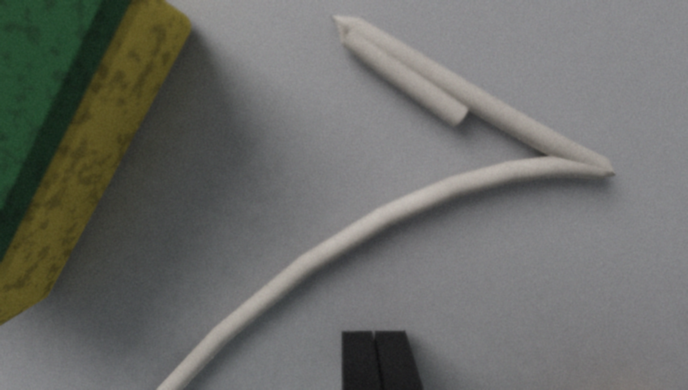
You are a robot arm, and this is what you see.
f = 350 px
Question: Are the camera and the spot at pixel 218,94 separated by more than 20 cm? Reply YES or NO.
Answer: NO.

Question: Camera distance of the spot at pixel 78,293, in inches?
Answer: 4.0 in.

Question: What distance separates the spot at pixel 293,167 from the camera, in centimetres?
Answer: 9.4 cm.

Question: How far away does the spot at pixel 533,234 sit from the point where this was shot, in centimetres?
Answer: 9.9 cm.

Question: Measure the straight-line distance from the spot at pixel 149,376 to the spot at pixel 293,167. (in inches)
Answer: 3.1 in.

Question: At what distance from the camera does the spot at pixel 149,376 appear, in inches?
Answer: 4.2 in.

